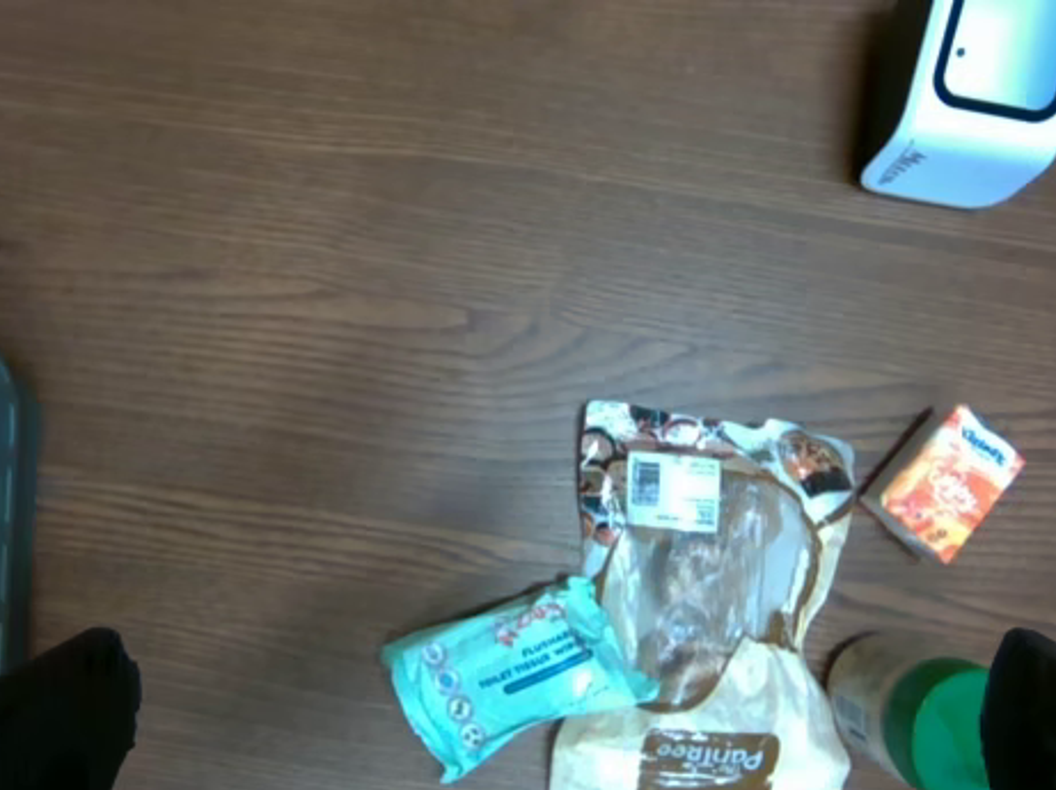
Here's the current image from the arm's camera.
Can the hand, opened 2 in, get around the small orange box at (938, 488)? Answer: no
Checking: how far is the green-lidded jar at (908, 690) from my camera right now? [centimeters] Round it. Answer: 35 cm
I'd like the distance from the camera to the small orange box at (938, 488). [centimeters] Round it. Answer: 40 cm
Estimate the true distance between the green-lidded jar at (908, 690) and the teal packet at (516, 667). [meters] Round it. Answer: 0.19 m
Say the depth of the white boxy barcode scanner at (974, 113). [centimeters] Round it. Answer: 39 cm
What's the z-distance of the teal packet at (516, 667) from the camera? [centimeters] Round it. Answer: 37 cm
